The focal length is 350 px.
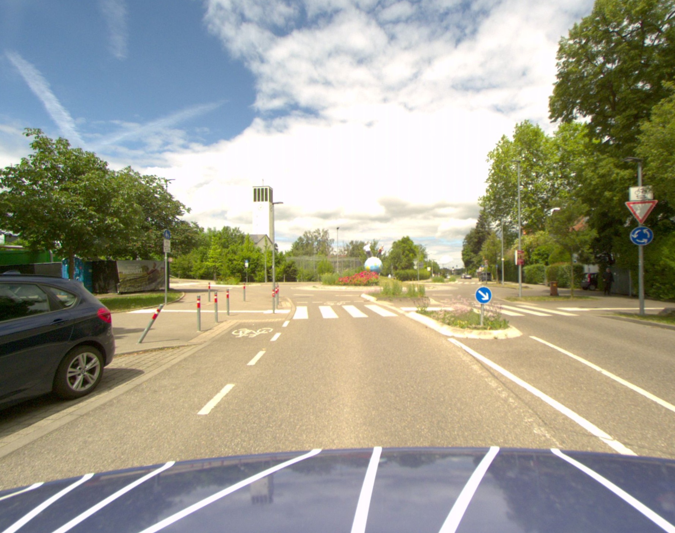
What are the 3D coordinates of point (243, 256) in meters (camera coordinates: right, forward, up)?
(-12.83, 51.38, 1.39)

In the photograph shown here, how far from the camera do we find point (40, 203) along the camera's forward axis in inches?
556

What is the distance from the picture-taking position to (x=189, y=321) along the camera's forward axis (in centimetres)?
1208

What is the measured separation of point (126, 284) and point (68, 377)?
19.3m

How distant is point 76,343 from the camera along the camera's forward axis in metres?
4.72

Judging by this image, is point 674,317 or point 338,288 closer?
point 674,317

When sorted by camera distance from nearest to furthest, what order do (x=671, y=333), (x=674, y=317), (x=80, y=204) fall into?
(x=671, y=333), (x=674, y=317), (x=80, y=204)

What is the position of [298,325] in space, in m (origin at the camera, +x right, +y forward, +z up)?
(-1.12, 10.88, -1.85)

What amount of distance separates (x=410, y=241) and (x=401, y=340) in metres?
62.2

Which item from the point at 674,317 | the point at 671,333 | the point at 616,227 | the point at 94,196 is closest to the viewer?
the point at 671,333

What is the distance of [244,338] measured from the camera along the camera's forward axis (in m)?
9.05

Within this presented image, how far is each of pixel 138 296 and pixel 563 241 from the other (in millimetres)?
23668

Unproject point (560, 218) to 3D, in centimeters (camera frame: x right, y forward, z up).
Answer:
(1203, 1724, 257)

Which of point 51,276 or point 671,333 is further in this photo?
point 51,276

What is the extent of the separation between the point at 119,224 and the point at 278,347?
10.5m

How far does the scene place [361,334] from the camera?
9.01 m

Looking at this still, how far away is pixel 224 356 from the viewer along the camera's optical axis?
289 inches

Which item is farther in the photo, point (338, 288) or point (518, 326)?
point (338, 288)

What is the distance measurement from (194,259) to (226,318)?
153 feet

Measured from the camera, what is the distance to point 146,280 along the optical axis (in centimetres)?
2307

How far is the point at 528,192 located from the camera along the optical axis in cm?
4405

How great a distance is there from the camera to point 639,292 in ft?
56.6

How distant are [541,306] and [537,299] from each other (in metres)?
3.53
